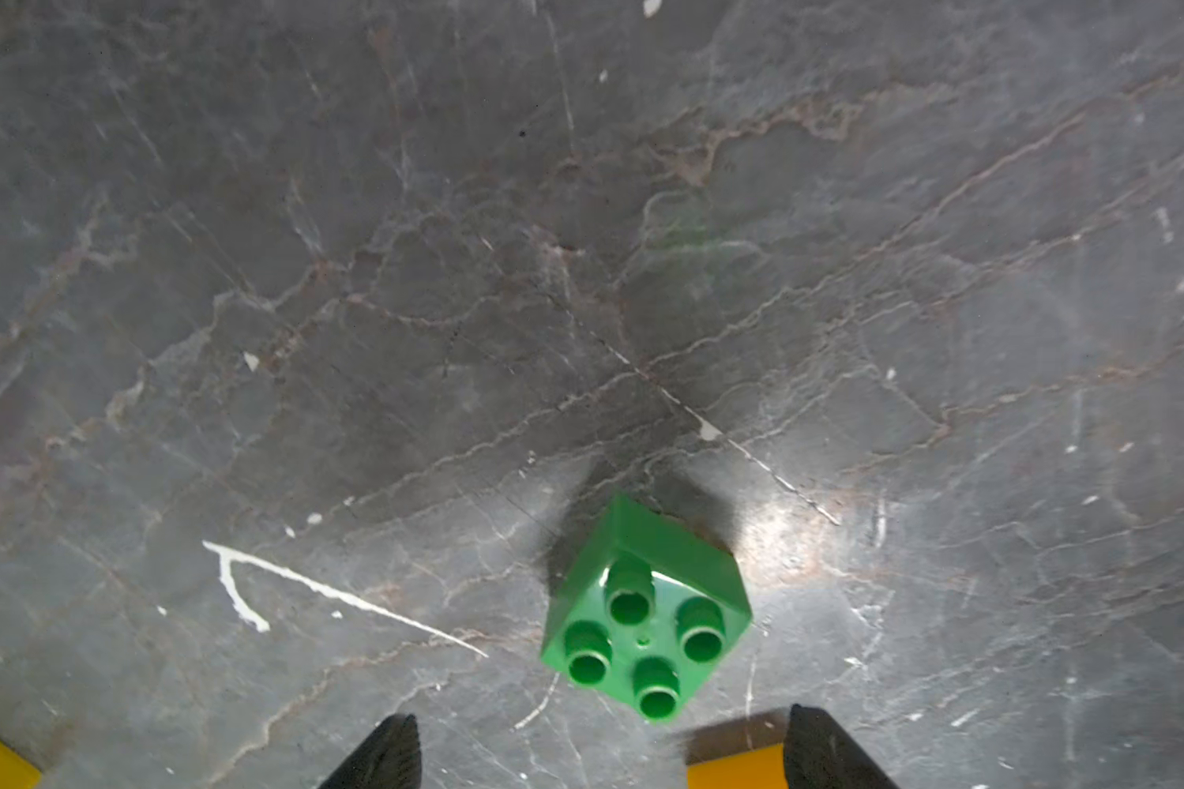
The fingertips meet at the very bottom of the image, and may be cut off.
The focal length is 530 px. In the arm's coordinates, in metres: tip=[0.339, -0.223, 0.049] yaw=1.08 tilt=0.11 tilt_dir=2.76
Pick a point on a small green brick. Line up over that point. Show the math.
Small green brick: pixel (649, 609)
Where the gripper would land: (605, 694)
Error right in the image: about 0.008 m
Error up in the image: about 0.021 m
Image right, in the arm's axes = (cos(yaw), sin(yaw)) = (cos(1.08), sin(1.08)) = (0.471, 0.882)
Image up, in the arm's axes = (-sin(yaw), cos(yaw)) = (-0.882, 0.471)
Move = error right * image right + error up * image up = 0.008 * (0.471, 0.882) + 0.021 * (-0.882, 0.471) = (-0.015, 0.017) m
New position = tip + move = (0.339, -0.223) + (-0.015, 0.017) = (0.324, -0.206) m
Distance to move = sqrt((-0.015)^2 + 0.017^2) = 0.023 m
Already lined up (within 0.02 m)? 0.023 >= 0.02, so no
